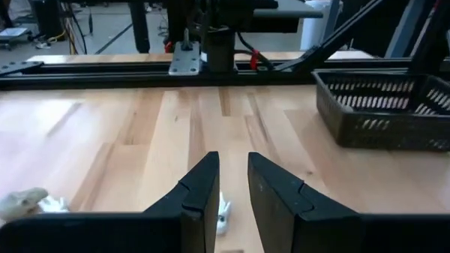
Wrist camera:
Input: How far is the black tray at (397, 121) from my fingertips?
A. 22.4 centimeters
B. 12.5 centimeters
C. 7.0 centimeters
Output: A. 22.4 centimeters
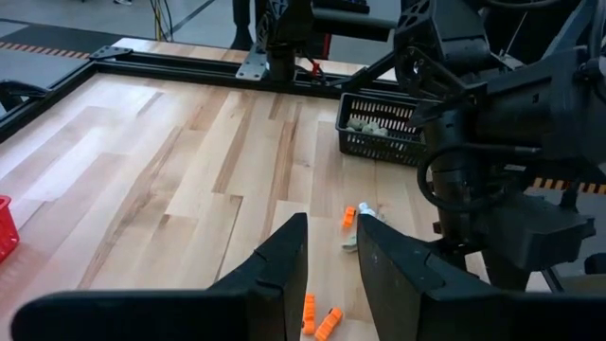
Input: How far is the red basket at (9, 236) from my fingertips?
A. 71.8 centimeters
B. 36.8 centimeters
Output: B. 36.8 centimeters
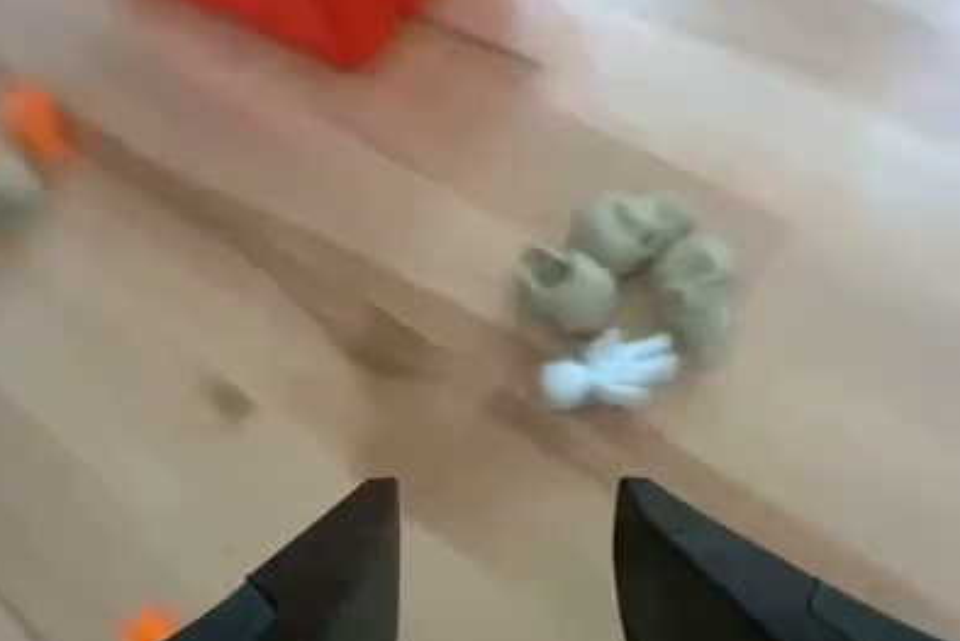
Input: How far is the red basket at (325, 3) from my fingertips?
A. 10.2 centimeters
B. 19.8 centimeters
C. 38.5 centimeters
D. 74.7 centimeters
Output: B. 19.8 centimeters
